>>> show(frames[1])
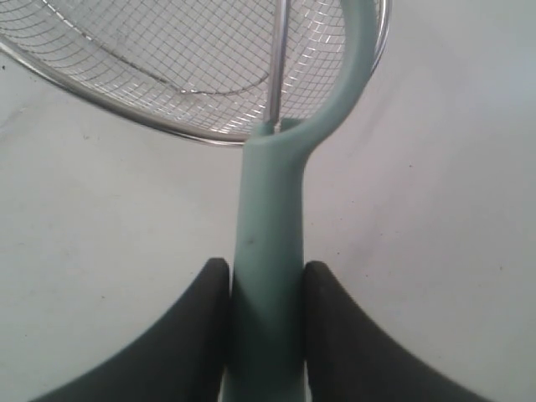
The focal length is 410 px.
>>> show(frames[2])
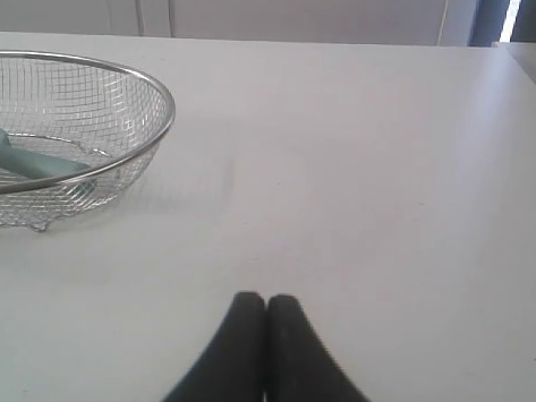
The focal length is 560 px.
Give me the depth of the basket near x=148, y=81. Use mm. 450 millimeters
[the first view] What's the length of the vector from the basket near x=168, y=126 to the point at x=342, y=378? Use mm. 166 millimeters
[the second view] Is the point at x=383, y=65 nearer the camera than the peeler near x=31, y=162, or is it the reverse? the peeler near x=31, y=162
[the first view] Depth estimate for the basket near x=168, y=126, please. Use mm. 205 millimeters
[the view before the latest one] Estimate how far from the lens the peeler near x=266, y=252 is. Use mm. 106 millimeters
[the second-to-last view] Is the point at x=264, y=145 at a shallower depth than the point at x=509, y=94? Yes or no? yes
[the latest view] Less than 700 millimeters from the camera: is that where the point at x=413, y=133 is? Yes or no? yes
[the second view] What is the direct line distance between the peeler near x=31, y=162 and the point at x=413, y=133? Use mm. 326 millimeters
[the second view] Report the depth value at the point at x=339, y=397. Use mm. 76 millimeters
